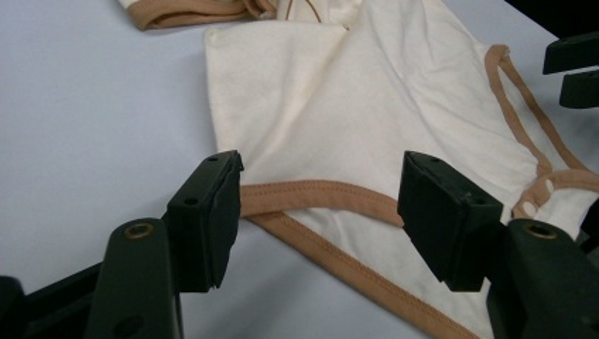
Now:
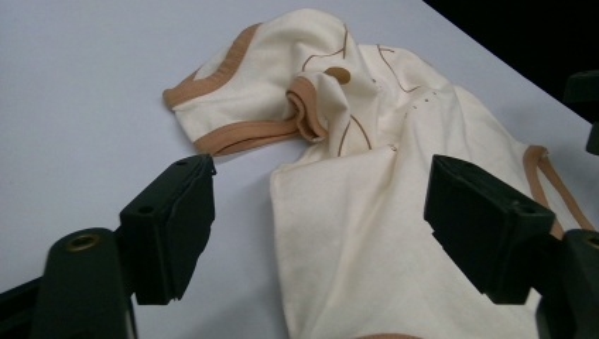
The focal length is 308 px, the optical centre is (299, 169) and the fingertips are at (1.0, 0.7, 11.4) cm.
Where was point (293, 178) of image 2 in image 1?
[230, 32]
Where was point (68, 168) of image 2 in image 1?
out of view
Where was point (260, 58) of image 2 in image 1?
out of view
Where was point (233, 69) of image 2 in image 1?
out of view
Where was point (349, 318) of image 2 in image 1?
[288, 160]
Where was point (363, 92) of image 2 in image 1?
out of view
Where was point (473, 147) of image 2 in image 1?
[434, 43]
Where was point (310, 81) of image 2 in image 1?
out of view
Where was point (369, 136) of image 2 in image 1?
[319, 12]
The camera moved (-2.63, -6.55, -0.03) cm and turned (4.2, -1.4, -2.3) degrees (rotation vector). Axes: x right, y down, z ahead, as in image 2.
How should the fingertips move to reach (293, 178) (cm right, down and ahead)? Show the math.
Same point in image 1: (230, 32)
Lens distortion: small
Without the rotation = (230, 32) rotated by (-4.2, 1.4, 2.3) degrees = (245, 56)
Disparity in y = 56 − 178 = -122 px
Pixels from centre = 56 − 169 = -113 px
Depth = (focal length × move down − pixels from centre × move ahead) / disparity = (308 × (-6.55) − (-113) × (-0.03)) / (-122) = (-2017.4 − 3.39) / (-122) = -2020.79 / (-122) = 16.6 cm
Right of the camera = (x − centre x) × depth / focal length = (293 − 299) × 16.6 / 308 = -0.3 cm
Down from the camera = (y − centre y) × depth / focal length = (178 − 169) × 16.6 / 308 = 0.5 cm
Offset = (right, down, depth) − fingertips = (-0.3, 0.5, 16.6) − (1.0, 0.7, 11.4) = (-1.3, -0.2, 5.2) cm
Between the fingers? no
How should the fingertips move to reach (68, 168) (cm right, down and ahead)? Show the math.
Same point in image 1: out of view, so can't triangulate
Depth by eye ≈ 15.6 cm
Right of the camera = (x − centre x) × depth / focal length = (68 − 299) × 15.6 / 308 = -11.7 cm
Down from the camera = (y − centre y) × depth / focal length = (168 − 169) × 15.6 / 308 = -0.1 cm
Offset = (right, down, depth) − fingertips = (-11.7, -0.1, 15.6) − (1.0, 0.7, 11.4) = (-12.7, -0.8, 4.2) cm
Between the fingers? no
